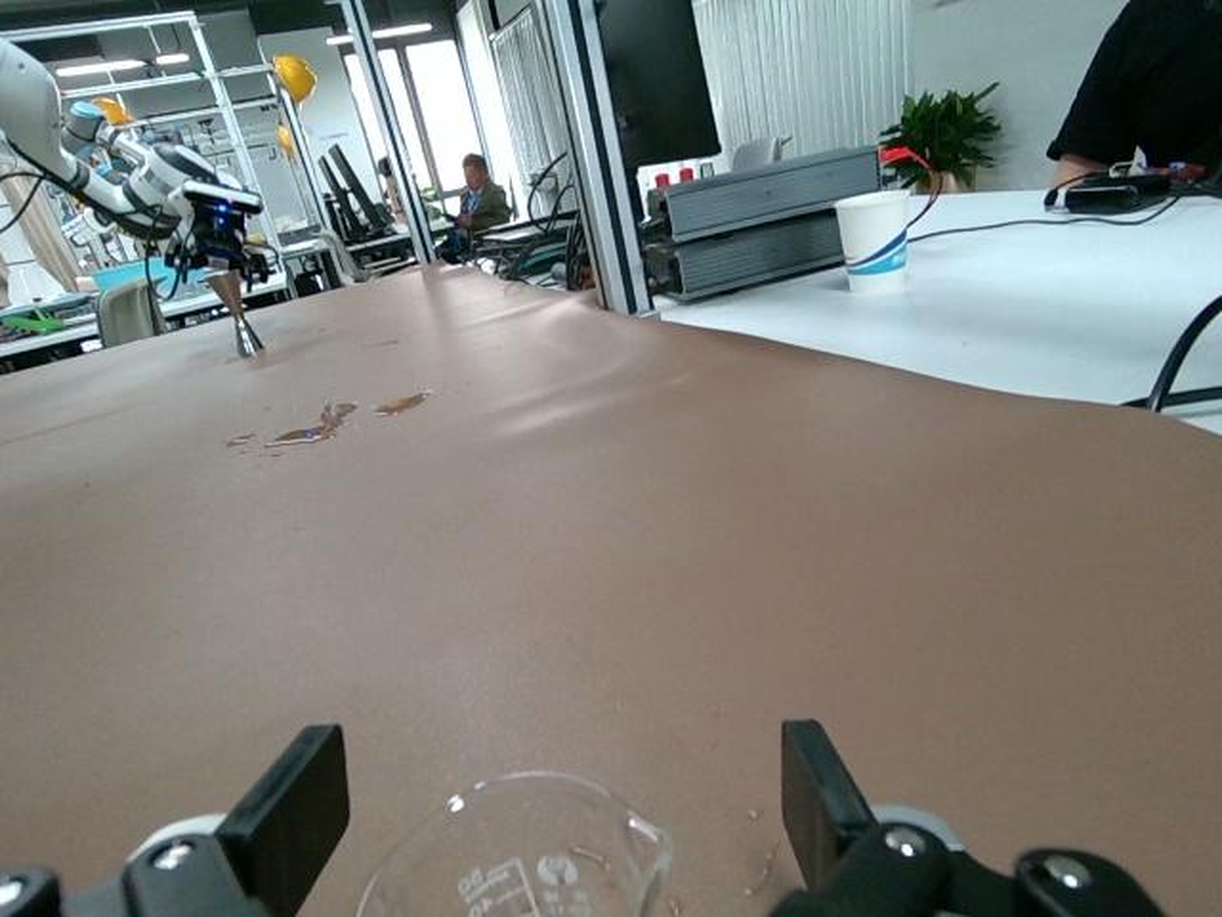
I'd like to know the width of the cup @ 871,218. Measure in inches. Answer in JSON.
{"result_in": 2.2}
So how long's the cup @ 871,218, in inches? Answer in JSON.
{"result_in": 3.4}
